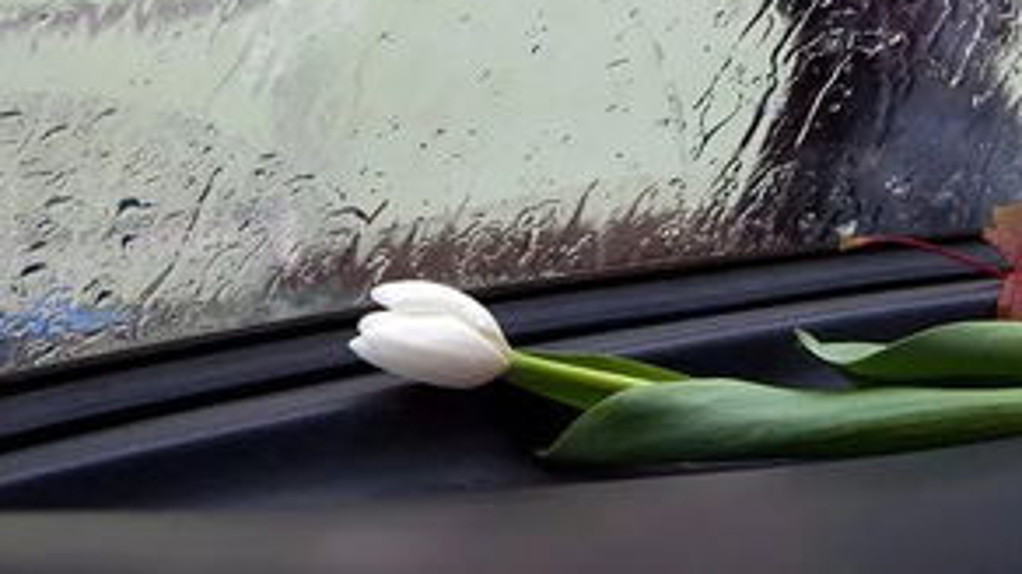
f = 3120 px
depth reading for the white tulip at (432, 337): 110 cm.
the white tulip at (432, 337)_width: 3 cm.
